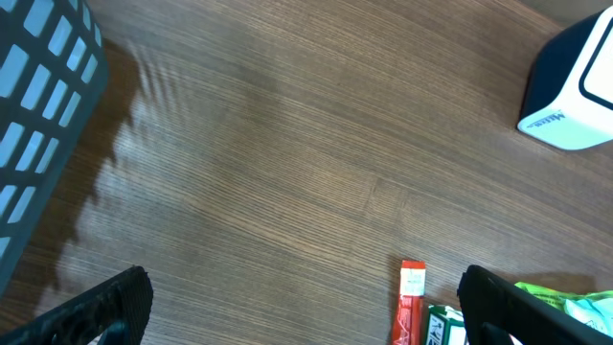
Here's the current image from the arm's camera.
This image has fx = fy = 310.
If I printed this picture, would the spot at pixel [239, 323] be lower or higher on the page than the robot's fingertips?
The spot at pixel [239, 323] is lower in the picture.
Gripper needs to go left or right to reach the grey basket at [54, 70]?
Looks like left.
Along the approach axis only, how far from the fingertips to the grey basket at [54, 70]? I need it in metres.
That'd be 0.131 m.
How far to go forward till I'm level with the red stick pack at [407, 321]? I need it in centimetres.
Approximately 13.9 cm.
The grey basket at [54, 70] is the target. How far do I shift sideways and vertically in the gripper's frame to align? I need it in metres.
The sideways and vertical offset from the gripper's axis to the grey basket at [54, 70] is 0.159 m to the left and 0.045 m up.
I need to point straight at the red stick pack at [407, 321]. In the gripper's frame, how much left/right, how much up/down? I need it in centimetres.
The gripper should go 10.0 cm to the right and 19.3 cm down.
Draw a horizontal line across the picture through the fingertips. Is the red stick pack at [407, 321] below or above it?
In the picture, the red stick pack at [407, 321] is below the fingertips.
